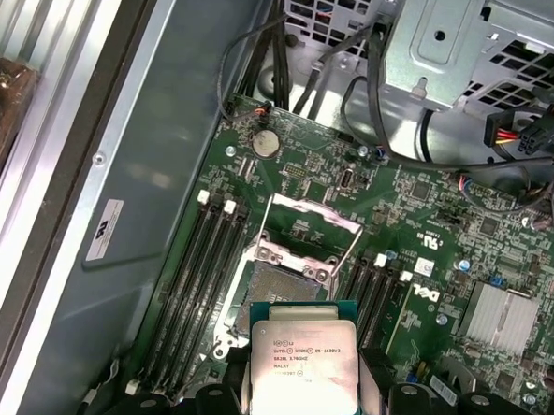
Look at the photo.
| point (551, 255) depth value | 27.5cm |
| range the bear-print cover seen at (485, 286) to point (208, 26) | bear-print cover not visible |
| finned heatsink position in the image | (496, 316) |
